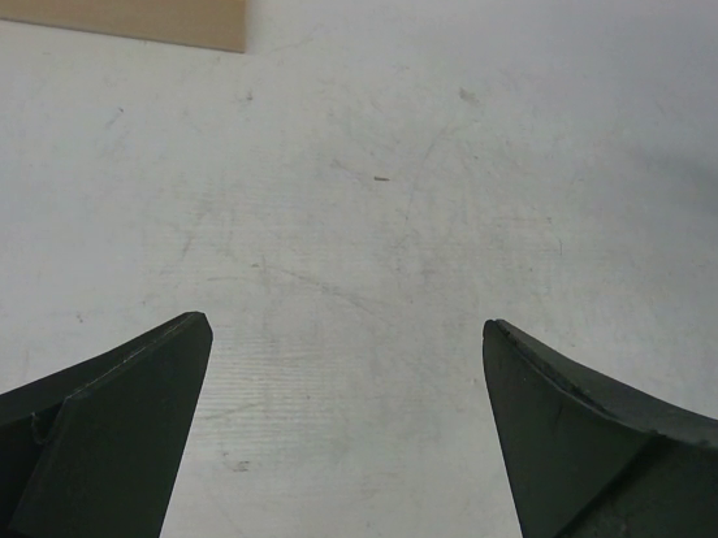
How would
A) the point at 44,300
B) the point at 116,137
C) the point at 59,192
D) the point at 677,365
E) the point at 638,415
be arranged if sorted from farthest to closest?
the point at 677,365, the point at 116,137, the point at 59,192, the point at 44,300, the point at 638,415

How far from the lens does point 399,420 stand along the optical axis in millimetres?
336

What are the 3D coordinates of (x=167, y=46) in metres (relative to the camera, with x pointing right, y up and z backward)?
(-0.154, 0.179, -0.409)

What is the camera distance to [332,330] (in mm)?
349

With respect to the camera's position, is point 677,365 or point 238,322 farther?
point 677,365

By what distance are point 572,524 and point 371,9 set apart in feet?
1.587

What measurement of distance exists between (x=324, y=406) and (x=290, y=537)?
0.255 ft

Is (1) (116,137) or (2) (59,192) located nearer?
(2) (59,192)

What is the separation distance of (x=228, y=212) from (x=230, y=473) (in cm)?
17.4

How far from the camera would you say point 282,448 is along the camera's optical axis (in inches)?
12.35

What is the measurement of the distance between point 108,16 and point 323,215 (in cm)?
22.3

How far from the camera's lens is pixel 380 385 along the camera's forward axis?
0.342 meters

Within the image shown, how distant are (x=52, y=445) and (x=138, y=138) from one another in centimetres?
33.9

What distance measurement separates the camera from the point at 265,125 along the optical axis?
40.0 cm

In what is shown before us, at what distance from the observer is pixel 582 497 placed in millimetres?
82

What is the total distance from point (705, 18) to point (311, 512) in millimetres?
681

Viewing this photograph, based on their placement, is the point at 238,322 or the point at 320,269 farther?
the point at 320,269

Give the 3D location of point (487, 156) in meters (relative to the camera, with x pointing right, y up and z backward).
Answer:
(0.110, 0.096, -0.436)

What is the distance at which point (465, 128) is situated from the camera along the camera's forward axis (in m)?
0.443

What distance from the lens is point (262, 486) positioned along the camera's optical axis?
11.93 inches

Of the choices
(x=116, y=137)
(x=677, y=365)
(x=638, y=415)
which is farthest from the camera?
(x=677, y=365)

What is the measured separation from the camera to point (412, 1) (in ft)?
1.613

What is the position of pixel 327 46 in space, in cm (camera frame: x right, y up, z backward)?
(-2.8, 19.5, -44.6)
